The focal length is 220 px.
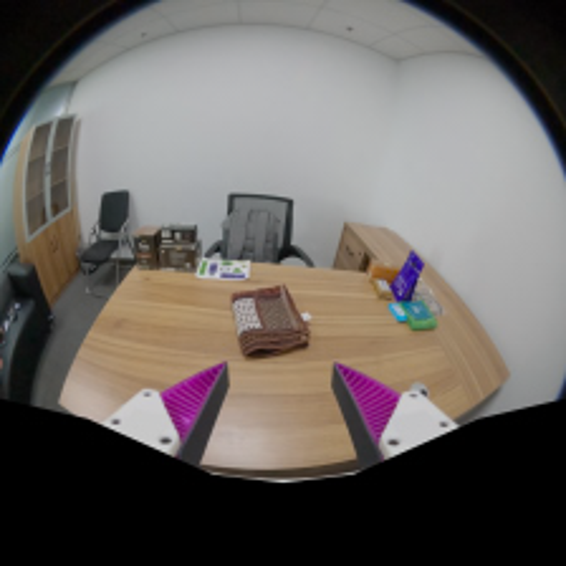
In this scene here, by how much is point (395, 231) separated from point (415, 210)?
11.27 inches

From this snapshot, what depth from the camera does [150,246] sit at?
0.670 meters

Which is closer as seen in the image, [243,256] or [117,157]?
[243,256]

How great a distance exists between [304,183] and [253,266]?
1207 millimetres

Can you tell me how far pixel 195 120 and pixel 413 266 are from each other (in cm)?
179.7

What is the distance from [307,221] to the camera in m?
1.923

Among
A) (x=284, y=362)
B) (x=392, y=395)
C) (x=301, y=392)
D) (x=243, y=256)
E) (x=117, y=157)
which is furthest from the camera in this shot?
(x=117, y=157)

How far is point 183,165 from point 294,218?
1079mm

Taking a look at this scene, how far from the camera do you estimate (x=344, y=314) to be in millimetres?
693

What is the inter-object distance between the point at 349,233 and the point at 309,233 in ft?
1.850

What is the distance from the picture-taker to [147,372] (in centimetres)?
40.2

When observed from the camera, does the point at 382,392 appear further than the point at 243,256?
No

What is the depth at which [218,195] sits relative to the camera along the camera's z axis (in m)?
1.698

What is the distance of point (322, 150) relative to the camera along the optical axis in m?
1.578

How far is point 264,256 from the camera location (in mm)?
1241

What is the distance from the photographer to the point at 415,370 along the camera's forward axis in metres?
0.519

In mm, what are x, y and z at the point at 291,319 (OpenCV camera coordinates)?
(22, 98, 575)

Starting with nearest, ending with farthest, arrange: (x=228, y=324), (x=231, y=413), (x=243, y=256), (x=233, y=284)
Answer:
(x=231, y=413), (x=228, y=324), (x=233, y=284), (x=243, y=256)

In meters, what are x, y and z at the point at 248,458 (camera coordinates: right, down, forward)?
(-0.063, 0.323, 0.302)

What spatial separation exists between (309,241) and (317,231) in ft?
0.392

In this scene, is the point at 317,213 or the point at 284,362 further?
the point at 317,213

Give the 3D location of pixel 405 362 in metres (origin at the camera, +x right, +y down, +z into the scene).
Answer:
(0.357, 0.235, 0.543)

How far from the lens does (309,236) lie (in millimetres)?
2007
